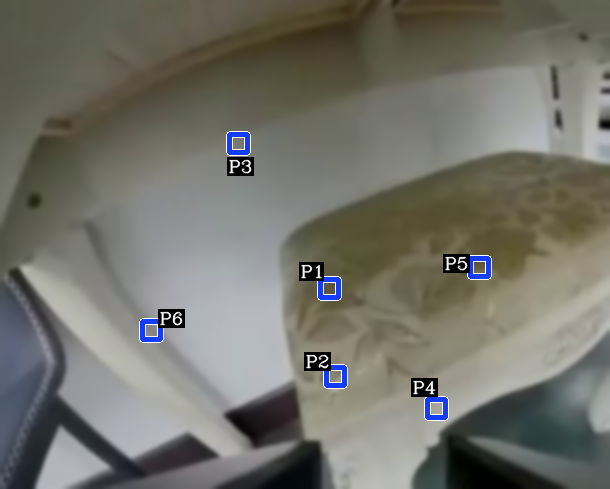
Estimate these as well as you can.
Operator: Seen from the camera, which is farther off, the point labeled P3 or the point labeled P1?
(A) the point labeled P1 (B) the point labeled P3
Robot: (B)
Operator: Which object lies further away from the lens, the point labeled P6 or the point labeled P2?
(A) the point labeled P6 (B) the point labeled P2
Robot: (A)
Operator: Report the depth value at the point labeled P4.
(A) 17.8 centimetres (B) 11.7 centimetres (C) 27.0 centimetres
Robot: (B)
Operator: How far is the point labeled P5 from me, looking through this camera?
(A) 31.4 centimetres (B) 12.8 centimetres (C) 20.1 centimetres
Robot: (B)
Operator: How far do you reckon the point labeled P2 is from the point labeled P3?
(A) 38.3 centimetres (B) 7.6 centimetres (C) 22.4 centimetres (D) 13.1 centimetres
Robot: (A)
